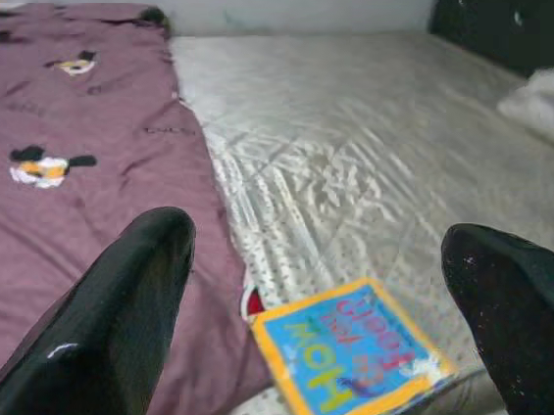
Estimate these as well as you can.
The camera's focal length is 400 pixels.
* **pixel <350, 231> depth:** 0.615 m
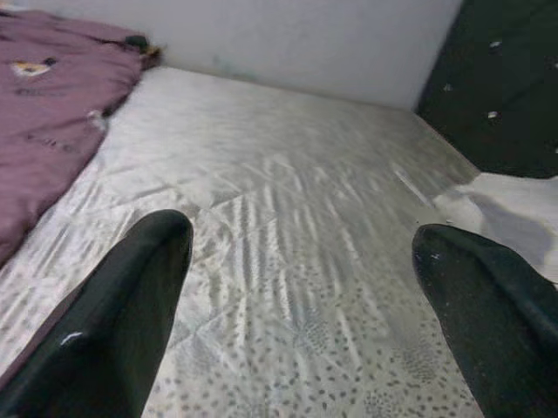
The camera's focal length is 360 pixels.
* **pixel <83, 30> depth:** 1.113 m
